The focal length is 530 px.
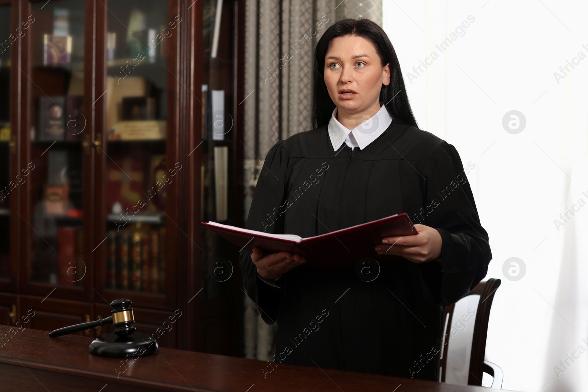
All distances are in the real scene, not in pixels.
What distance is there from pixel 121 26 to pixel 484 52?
1602 millimetres

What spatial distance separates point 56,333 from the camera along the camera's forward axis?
1240 millimetres

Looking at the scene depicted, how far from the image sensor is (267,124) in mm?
2510

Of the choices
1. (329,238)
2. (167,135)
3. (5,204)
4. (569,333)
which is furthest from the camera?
(5,204)

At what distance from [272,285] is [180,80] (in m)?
1.25

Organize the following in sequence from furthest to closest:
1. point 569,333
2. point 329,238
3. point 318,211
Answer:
1. point 569,333
2. point 318,211
3. point 329,238

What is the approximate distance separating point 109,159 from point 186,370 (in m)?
1.66

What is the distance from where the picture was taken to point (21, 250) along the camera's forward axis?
271 cm

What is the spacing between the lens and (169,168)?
233cm

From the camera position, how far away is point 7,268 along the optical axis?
2814 millimetres

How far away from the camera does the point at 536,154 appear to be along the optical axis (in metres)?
2.01

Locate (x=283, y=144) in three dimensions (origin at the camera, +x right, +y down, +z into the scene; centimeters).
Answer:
(-3, -15, 152)

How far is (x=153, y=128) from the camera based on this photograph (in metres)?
2.40

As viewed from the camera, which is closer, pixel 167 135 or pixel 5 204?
pixel 167 135

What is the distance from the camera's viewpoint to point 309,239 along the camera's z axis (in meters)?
1.03

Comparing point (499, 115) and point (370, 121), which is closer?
point (370, 121)

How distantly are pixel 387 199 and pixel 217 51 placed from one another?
4.64ft

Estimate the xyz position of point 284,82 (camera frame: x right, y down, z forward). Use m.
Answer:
(-0.05, -0.53, 2.49)

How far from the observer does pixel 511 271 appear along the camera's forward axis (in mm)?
2059

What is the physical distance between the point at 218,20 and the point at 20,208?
1.39 m

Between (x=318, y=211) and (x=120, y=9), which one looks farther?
(x=120, y=9)

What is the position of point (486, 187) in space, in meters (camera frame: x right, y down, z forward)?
(0.76, -0.03, 2.10)

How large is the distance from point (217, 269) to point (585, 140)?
1.60 meters
